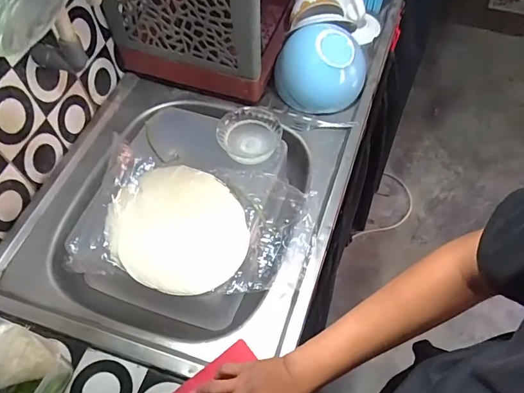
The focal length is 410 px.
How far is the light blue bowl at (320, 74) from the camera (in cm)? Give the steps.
Edges: (274, 69), (366, 69)
Actual size ≈ 18.1 cm
Size in pixels = 366 - 274 = 92 px
Depth = focal length * actual size / size in pixels = 410 * 18.1 / 92 = 80.7 cm
